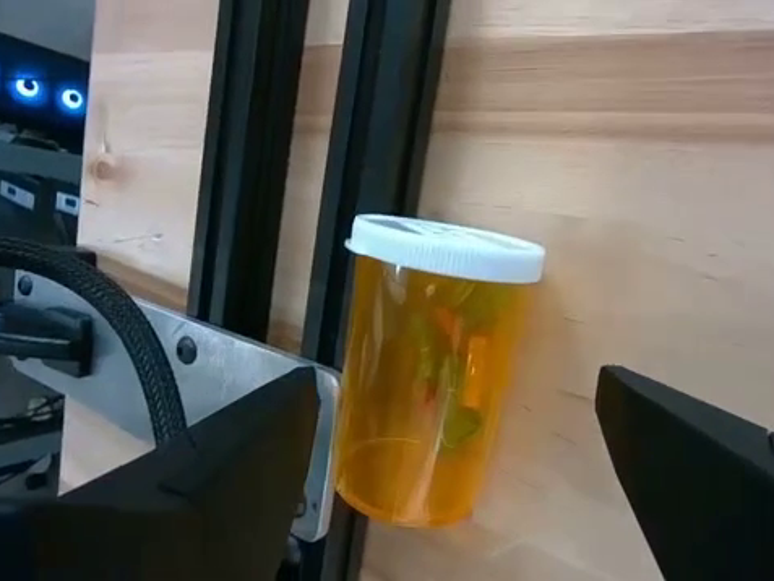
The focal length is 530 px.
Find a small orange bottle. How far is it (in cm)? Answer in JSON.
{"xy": [445, 275], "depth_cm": 10.9}
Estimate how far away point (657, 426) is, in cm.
8.3
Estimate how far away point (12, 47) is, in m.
1.610
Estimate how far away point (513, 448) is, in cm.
14.3
